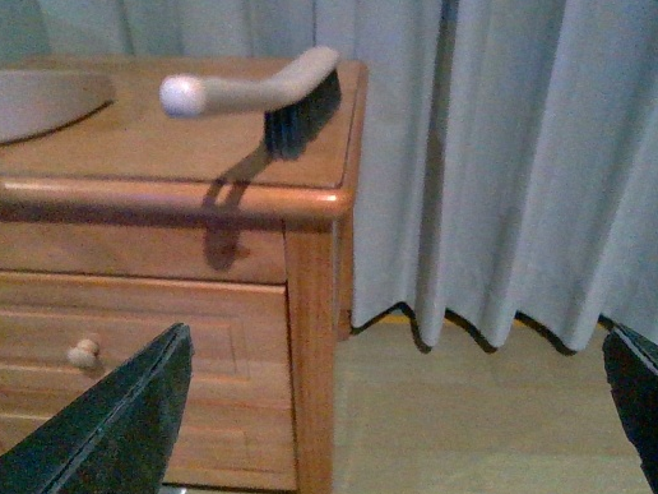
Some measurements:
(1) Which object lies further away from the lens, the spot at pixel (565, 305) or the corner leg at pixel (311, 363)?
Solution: spot at pixel (565, 305)
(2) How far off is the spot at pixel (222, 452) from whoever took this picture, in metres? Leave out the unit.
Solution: 0.572
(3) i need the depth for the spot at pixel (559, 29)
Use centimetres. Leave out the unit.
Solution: 64.3
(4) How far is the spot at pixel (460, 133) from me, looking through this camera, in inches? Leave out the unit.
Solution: 29.3
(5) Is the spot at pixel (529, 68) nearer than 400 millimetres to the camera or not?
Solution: no
